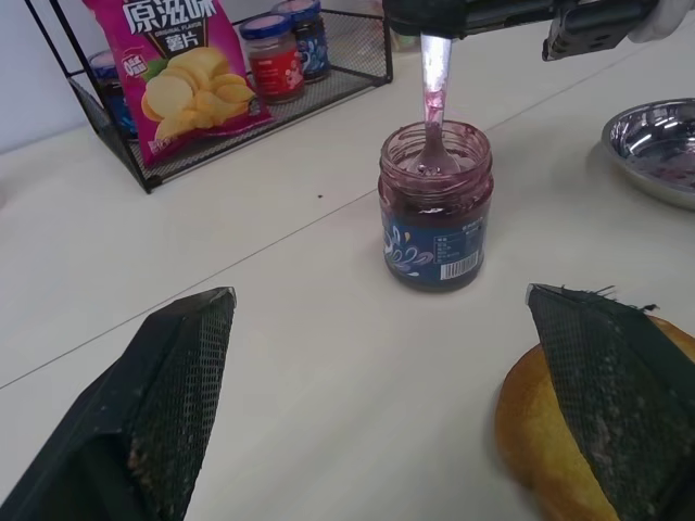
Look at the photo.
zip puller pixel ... can't see any zip puller
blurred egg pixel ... no blurred egg in this image
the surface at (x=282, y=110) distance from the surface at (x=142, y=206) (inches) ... 7.7
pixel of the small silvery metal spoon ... (x=433, y=105)
